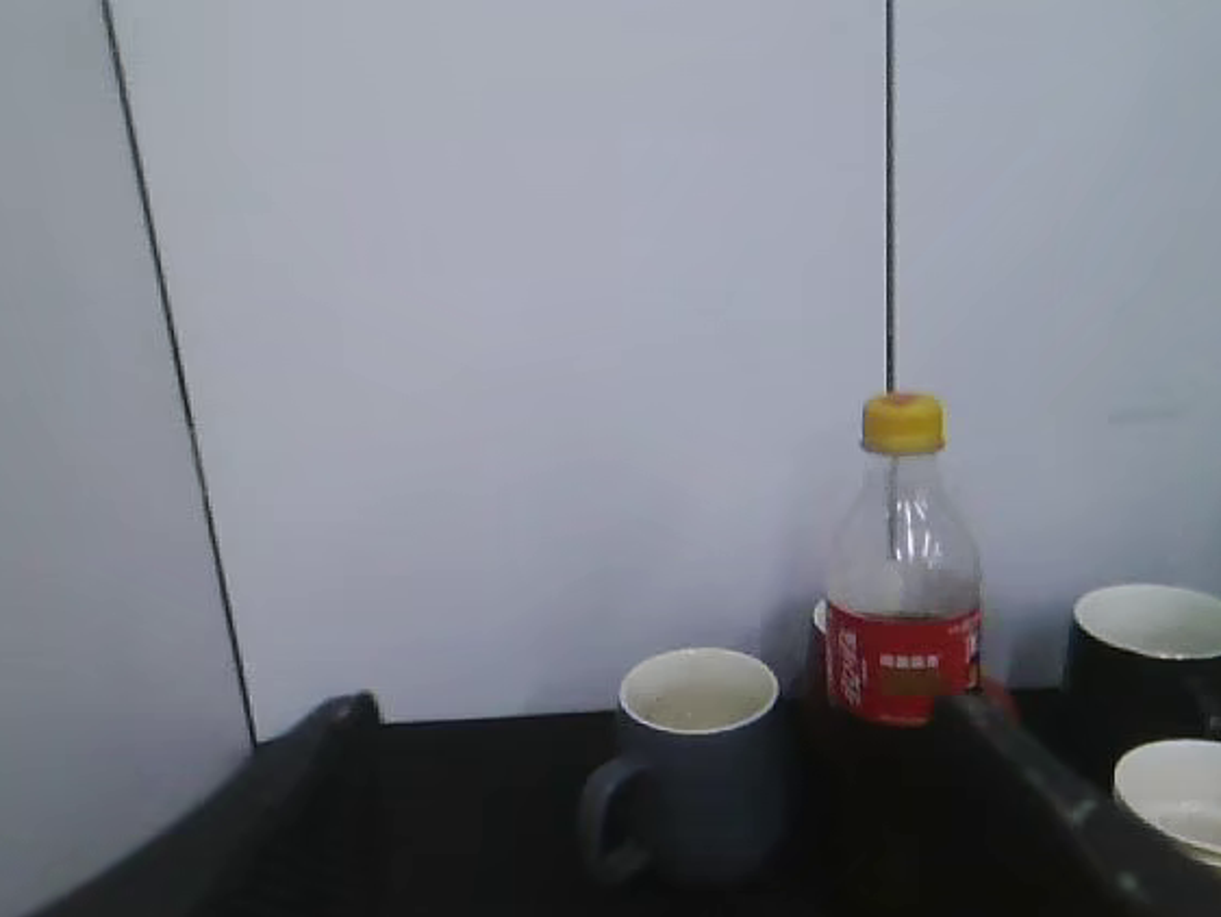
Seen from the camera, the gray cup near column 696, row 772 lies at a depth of 19 inches.
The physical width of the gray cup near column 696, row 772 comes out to 3 inches.
